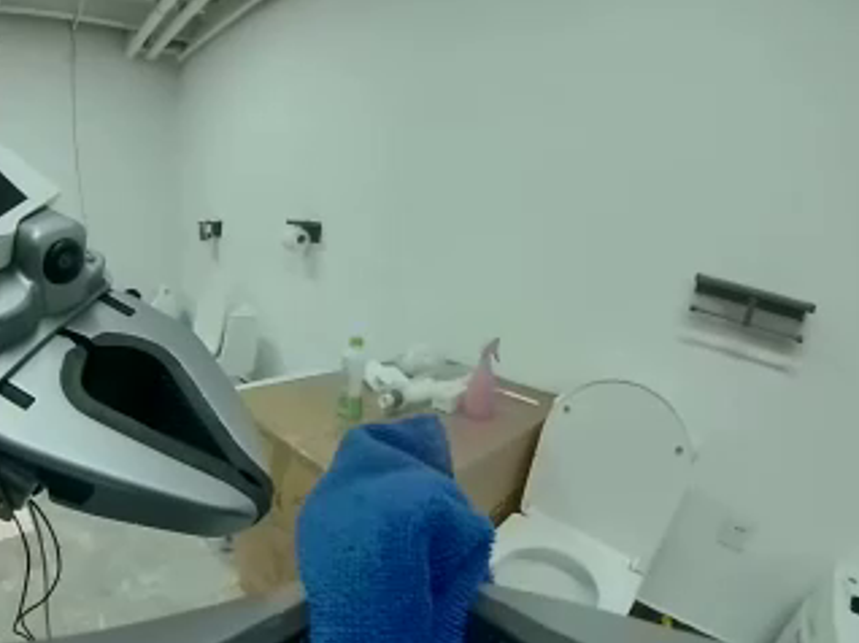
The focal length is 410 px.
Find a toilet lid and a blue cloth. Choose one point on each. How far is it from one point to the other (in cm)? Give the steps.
Toilet lid: at (609, 474), depth ≈ 93.4 cm
Blue cloth: at (393, 541), depth ≈ 7.4 cm
Gap across the image ≈ 52.0 cm
Depth gap = 93.4 - 7.4 = 86.0 cm
Total distance = sqrt(gap across the image^2 + depth gap^2) = sqrt(52.0^2 + 86.0^2) = 100.5 cm
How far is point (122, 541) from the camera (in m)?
1.22
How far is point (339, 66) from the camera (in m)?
1.61
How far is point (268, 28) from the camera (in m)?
1.93
